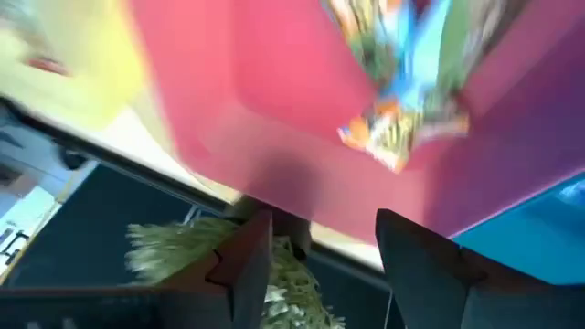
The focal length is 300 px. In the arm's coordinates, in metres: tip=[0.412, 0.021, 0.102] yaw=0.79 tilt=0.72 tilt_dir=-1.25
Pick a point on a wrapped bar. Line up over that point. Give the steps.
Wrapped bar: at (402, 87)
Going straight down, the gripper lands at: (374, 79)
Offset right in the image ~ 0.015 m
Offset up in the image ~ 0.008 m (measured parallel to the ground, though from here the point appears below the landing spot)
Image right, in the arm's axes = (cos(yaw), sin(yaw)) = (cos(0.79), sin(0.79)) = (0.704, 0.710)
Image up, in the arm's axes = (-sin(yaw), cos(yaw)) = (-0.710, 0.704)
Move = offset right * image right + offset up * image up = 0.015 * (0.704, 0.710) + 0.008 * (-0.710, 0.704) = (0.005, 0.016) m
Goal = tip + move = (0.412, 0.021) + (0.005, 0.016) = (0.417, 0.037) m
Length of the move = sqrt(0.005**2 + 0.016**2) = 0.017 m
Lined up before moving (within 0.02 m)? 0.017 < 0.02, so yes
